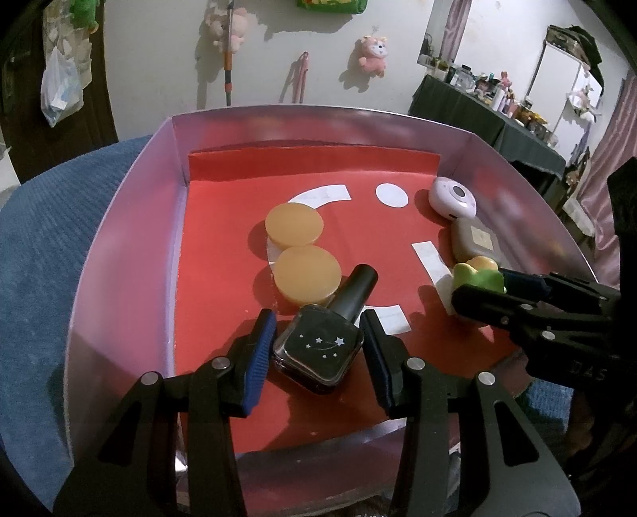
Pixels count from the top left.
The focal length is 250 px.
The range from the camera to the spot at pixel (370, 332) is 97 mm.
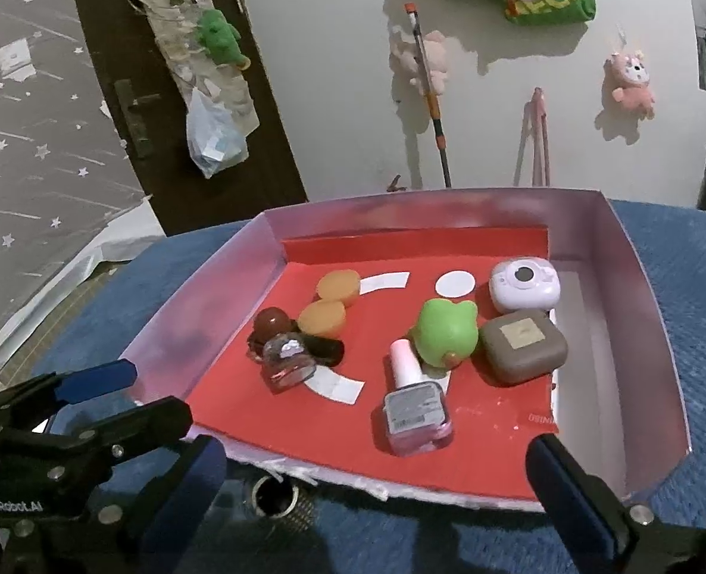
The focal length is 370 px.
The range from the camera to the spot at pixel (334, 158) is 1609 mm.
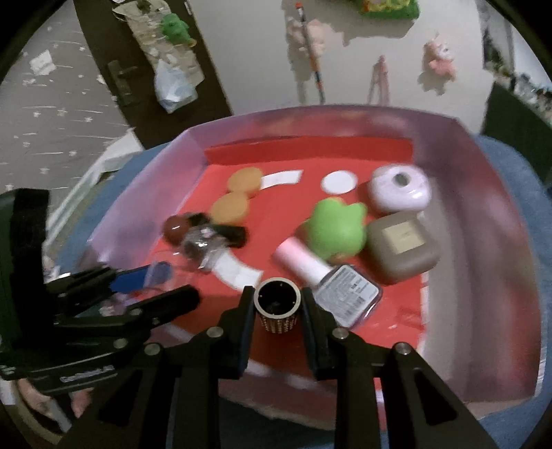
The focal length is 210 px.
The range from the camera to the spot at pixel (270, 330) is 127 mm.
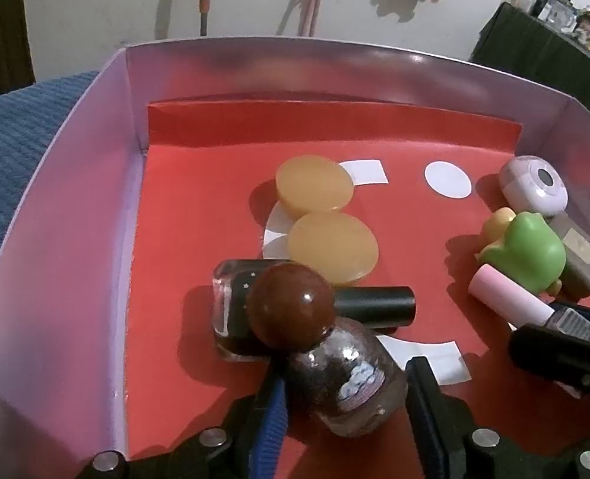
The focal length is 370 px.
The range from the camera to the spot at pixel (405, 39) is 1291 mm.
